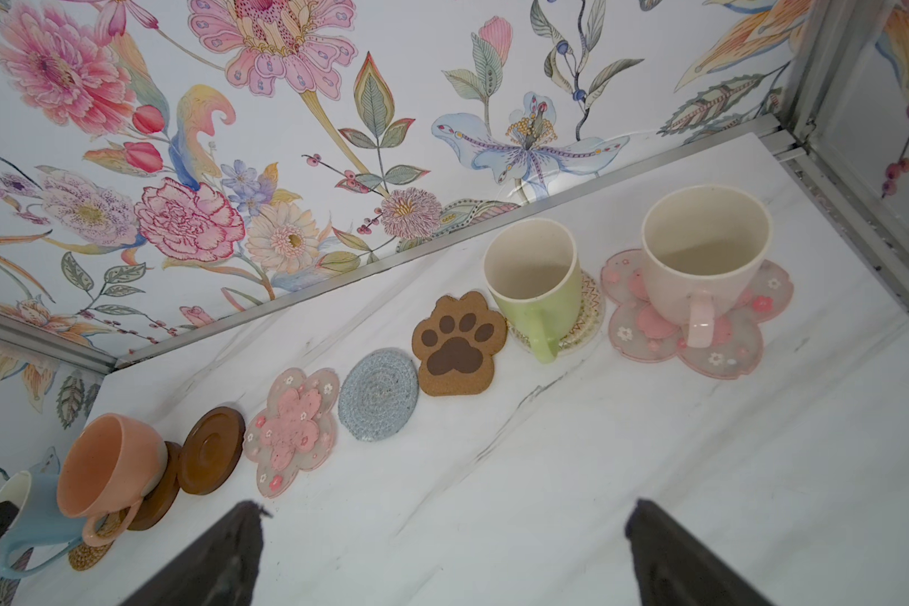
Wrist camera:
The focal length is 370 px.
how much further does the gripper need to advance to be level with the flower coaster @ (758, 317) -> approx. 22.2 centimetres
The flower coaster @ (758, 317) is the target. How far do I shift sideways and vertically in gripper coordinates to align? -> right 28.0 centimetres and down 6.4 centimetres
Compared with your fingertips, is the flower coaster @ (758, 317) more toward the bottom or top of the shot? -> top
